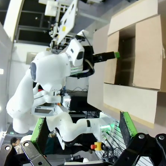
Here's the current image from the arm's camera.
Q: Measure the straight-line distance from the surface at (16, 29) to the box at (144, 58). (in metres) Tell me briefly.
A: Roughly 6.13 m in a straight line.
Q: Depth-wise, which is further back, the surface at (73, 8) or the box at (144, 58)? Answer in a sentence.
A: My answer is the surface at (73, 8).
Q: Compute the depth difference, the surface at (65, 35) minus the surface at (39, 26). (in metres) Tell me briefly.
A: Looks like -3.33 m.
